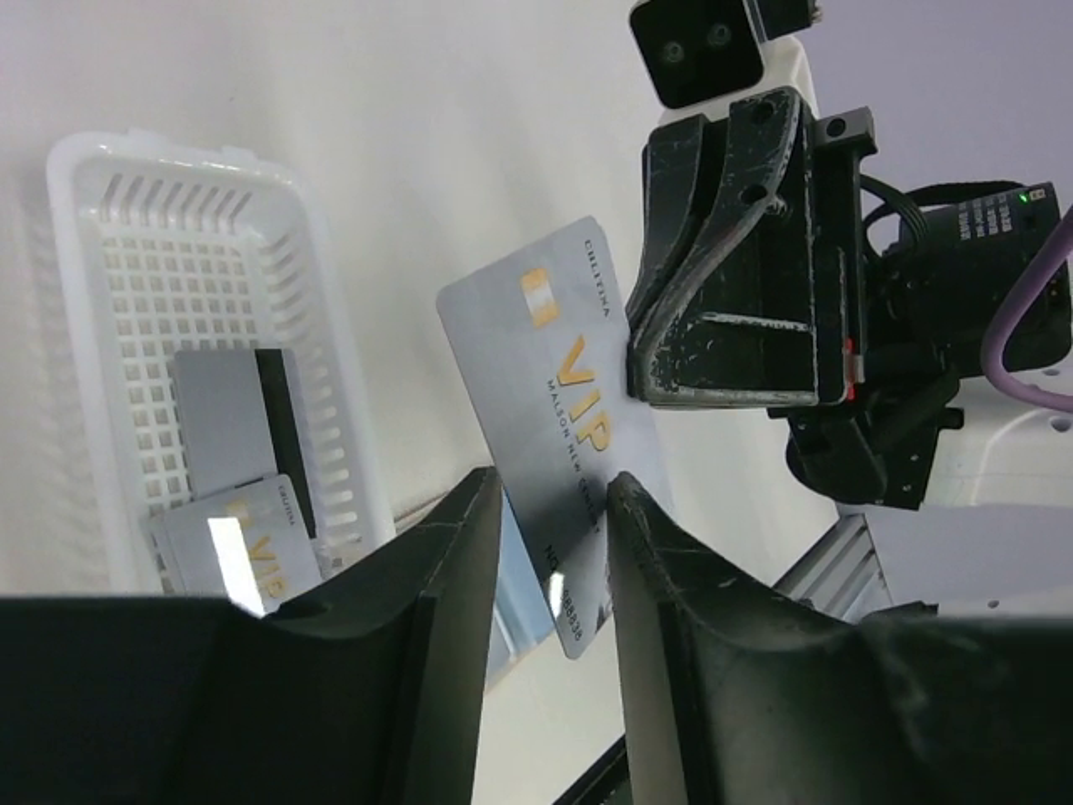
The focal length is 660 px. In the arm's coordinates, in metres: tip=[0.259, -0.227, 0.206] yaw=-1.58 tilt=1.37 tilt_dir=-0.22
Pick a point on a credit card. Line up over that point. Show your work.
Credit card: at (539, 331)
Going straight down, the gripper lands at: (549, 488)
Gap right in the picture ~ -0.020 m
Gap up in the picture ~ 0.026 m
Picture right, in the arm's axes = (cos(yaw), sin(yaw)) = (cos(-1.58), sin(-1.58)) = (-0.009, -1.000)
Picture up, in the arm's axes = (-sin(yaw), cos(yaw)) = (1.000, -0.009)
Move = gap right * picture right + gap up * picture up = -0.020 * (-0.009, -1.000) + 0.026 * (1.000, -0.009) = (0.026, 0.020) m
Goal = tip + move = (0.259, -0.227) + (0.026, 0.020) = (0.285, -0.207) m
Distance to move = sqrt(0.026**2 + 0.020**2) = 0.033 m
Lined up to begin with (within 0.02 m)? 0.033 >= 0.02, so no
